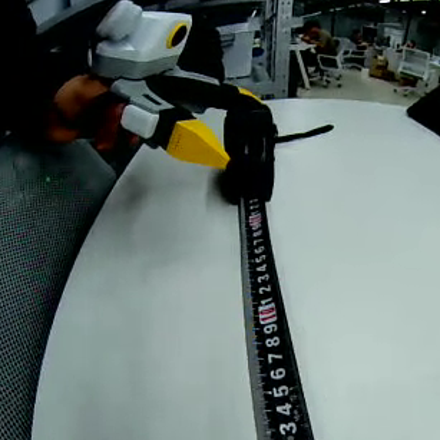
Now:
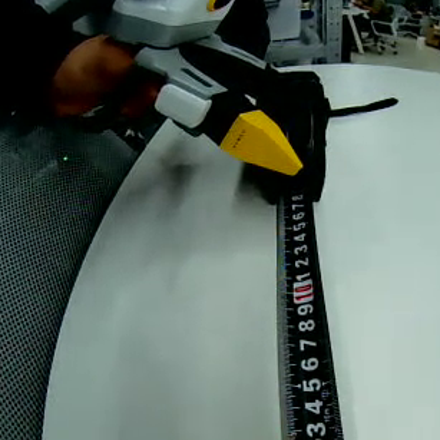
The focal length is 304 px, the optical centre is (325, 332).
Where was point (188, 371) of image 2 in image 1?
[174, 326]
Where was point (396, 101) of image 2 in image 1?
[332, 127]
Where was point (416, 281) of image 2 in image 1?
[349, 252]
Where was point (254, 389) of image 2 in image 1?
[228, 331]
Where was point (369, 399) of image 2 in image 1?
[318, 330]
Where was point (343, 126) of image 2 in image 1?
[288, 150]
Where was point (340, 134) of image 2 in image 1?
[286, 156]
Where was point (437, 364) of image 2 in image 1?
[370, 304]
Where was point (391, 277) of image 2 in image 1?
[330, 250]
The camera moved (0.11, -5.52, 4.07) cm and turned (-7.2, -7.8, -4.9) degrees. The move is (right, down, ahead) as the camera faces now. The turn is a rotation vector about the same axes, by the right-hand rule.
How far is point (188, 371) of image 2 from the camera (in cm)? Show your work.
In image 1: (174, 326)
Lens distortion: too large to triangulate
Depth by eye ≈ 14.8 cm
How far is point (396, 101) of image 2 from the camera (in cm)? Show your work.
In image 1: (332, 127)
Lens distortion: too large to triangulate
Depth by eye ≈ 28.4 cm
